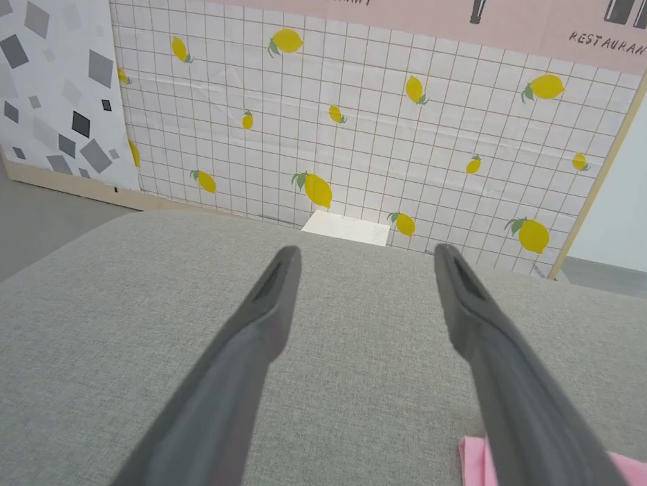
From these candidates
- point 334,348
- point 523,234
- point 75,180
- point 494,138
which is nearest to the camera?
point 334,348

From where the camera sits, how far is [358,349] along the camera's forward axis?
0.268m

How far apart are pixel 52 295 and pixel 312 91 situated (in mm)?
633

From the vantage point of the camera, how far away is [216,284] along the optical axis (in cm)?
32.8

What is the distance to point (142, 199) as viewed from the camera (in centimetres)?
104.2

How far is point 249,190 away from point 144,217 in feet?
1.664

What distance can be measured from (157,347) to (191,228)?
0.617ft

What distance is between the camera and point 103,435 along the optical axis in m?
0.209

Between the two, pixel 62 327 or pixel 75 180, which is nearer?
pixel 62 327

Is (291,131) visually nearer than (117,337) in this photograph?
No

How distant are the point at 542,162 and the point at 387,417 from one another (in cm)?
71.0

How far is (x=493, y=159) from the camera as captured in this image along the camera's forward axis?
72.7 cm

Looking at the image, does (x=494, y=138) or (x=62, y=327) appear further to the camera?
(x=494, y=138)

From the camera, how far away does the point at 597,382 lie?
0.831ft

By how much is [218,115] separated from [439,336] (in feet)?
2.546

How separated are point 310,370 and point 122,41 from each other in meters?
0.927

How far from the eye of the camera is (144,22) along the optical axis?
783 mm

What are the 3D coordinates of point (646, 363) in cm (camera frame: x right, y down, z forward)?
(28.7, 10.8, 27.4)

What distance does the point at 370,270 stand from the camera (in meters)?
0.367

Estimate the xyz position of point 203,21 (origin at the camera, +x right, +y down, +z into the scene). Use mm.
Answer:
(-263, -485, 750)

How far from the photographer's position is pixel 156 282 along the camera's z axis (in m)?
0.326

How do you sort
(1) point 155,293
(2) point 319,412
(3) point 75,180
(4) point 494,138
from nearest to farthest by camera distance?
1. (2) point 319,412
2. (1) point 155,293
3. (4) point 494,138
4. (3) point 75,180

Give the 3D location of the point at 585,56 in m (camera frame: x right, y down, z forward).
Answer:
(0.503, -0.359, 0.592)
